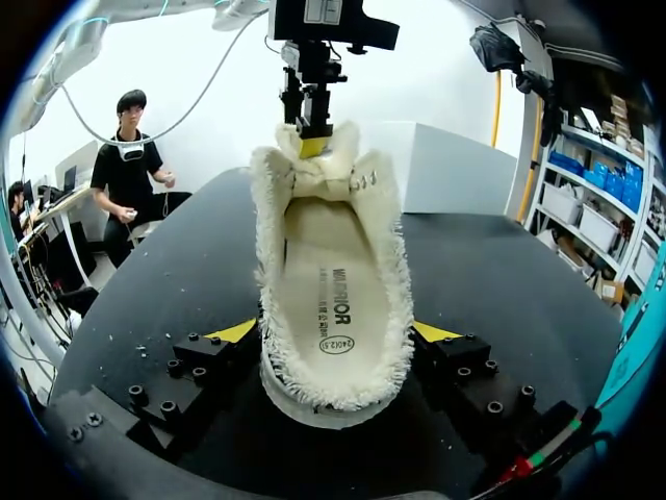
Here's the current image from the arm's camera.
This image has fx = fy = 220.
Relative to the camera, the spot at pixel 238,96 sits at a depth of 44.4 in.
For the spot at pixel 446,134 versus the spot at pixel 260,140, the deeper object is the spot at pixel 260,140.
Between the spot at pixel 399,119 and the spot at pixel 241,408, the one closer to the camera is the spot at pixel 241,408.
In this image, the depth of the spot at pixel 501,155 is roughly 12.0 in.
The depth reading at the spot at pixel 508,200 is 14.6 in.
